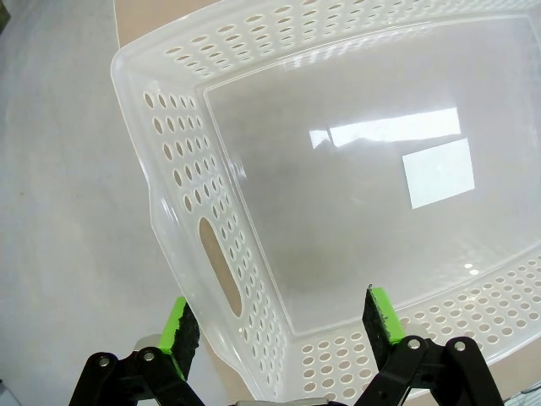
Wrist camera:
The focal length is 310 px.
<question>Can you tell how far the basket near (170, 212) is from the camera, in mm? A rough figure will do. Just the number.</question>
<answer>120</answer>
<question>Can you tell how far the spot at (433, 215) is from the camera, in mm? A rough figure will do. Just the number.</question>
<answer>184</answer>
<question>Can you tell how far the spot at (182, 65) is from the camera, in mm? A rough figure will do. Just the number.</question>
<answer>128</answer>
